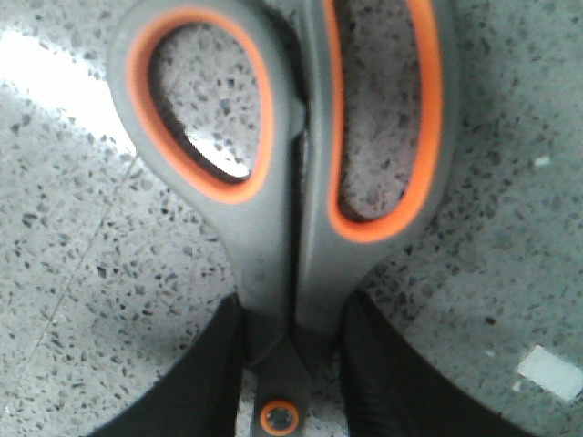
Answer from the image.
- pixel <387, 229> observed depth (metres): 0.096
- pixel <87, 116> depth (metres): 0.095
- Distance (pixel <383, 79>, pixel <87, 116>) (metres): 0.063
- pixel <360, 354> depth estimate (metres): 0.088
- pixel <387, 229> / pixel <24, 66> distance (metres): 0.083
- pixel <24, 66> camera depth (metres): 0.092
- pixel <383, 79> depth from viewpoint (metres): 0.093
